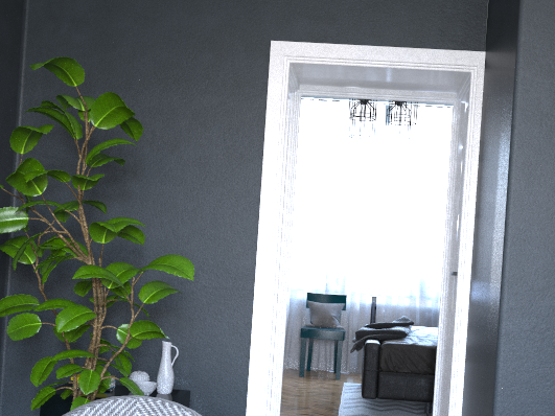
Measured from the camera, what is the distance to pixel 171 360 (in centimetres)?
499

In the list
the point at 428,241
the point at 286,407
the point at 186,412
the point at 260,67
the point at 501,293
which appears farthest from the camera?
the point at 428,241

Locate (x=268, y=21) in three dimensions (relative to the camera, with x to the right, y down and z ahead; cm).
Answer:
(-5, -100, 505)

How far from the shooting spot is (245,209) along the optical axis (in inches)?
197

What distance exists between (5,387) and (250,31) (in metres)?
2.34

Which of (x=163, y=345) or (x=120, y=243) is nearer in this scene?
(x=163, y=345)

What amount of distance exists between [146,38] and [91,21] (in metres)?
0.32

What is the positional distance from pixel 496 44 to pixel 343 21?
3.03ft

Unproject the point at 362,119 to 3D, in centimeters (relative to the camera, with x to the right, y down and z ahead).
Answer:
(72, -75, 789)

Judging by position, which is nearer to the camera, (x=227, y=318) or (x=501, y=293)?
(x=501, y=293)

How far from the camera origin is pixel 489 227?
422 centimetres

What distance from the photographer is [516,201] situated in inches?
148

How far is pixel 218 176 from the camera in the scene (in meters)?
5.03

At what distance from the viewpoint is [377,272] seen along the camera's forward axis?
32.2 ft

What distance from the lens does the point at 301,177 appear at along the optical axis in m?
9.51

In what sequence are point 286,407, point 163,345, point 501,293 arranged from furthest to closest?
point 286,407 → point 163,345 → point 501,293

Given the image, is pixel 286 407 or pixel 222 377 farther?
pixel 286 407

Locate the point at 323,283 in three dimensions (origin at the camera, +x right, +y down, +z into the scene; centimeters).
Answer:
(47, 78, 948)

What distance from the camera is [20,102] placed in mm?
5149

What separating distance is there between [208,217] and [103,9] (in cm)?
127

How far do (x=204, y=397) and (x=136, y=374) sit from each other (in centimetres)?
44

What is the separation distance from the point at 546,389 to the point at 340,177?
234 inches

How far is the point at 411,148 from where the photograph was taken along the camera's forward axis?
9438 mm
